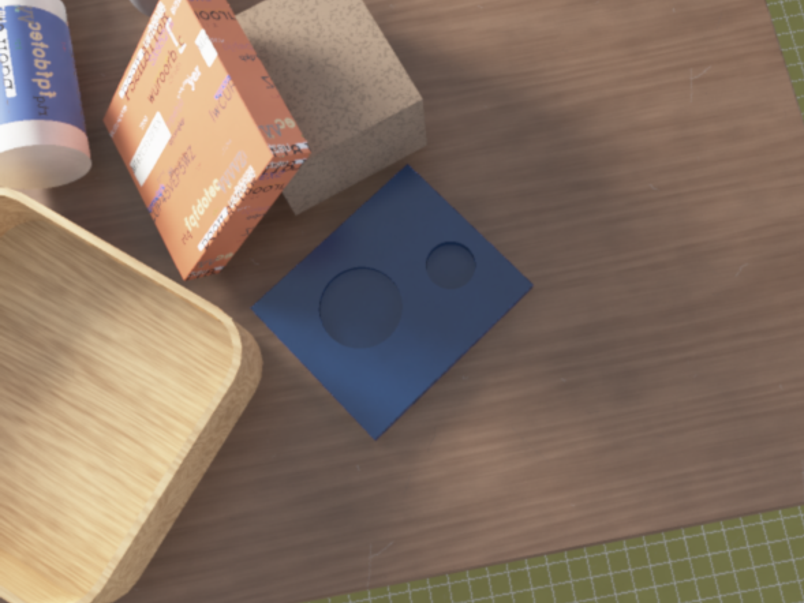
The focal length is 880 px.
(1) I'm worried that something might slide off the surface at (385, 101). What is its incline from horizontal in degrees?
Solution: around 0 deg
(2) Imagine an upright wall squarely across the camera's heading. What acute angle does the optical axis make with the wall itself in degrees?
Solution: around 13 deg
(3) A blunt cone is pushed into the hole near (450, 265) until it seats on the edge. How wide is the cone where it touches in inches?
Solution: around 1.1 inches
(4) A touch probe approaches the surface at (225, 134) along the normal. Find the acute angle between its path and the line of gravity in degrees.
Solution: around 49 deg
